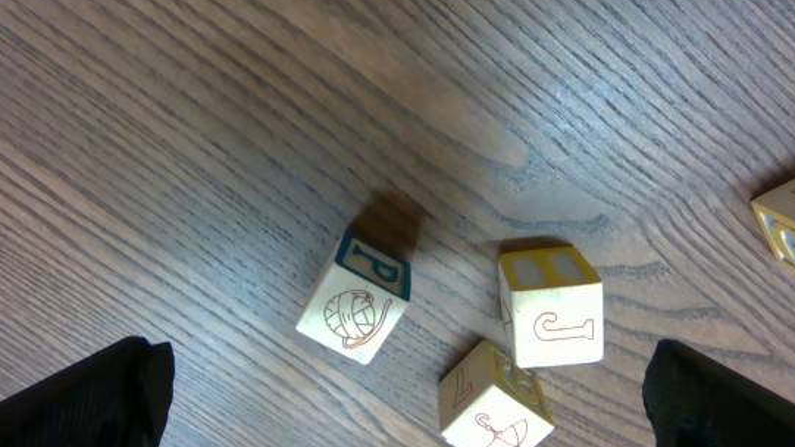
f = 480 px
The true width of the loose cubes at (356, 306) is 29 millimetres.
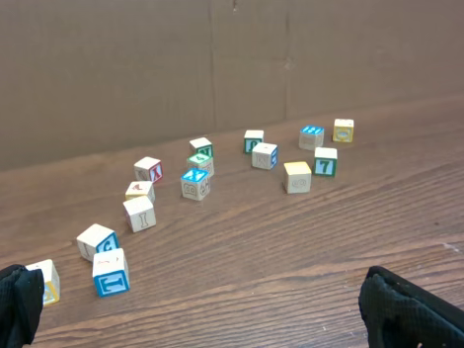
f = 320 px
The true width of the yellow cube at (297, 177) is 36 millimetres.
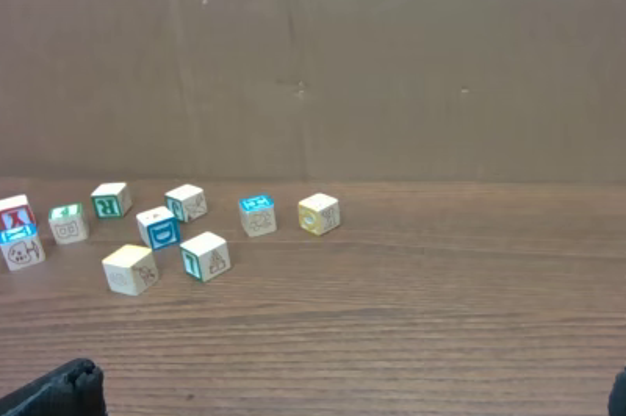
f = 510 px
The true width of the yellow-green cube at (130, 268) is 44 millimetres.
